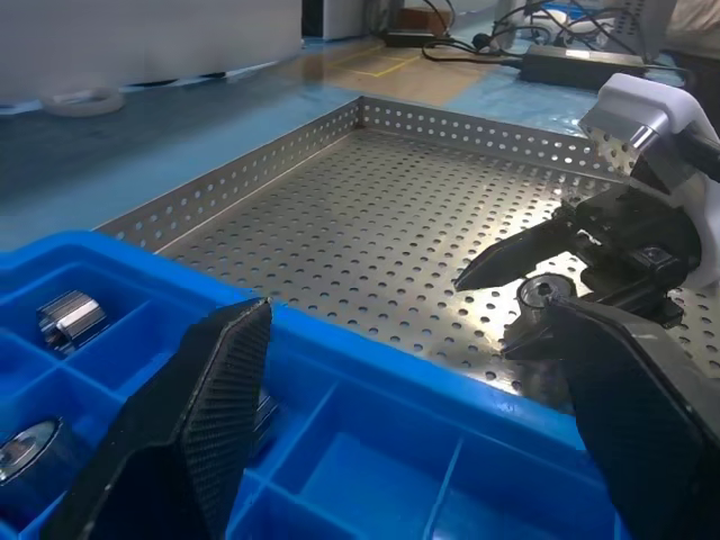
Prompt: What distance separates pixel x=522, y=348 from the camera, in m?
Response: About 0.243 m

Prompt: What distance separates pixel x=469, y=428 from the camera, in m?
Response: About 0.170 m

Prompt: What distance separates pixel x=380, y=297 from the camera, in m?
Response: About 0.300 m

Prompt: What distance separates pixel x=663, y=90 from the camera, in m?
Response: About 0.184 m

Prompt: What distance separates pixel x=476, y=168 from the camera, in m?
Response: About 0.490 m

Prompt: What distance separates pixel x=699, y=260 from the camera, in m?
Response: About 0.209 m

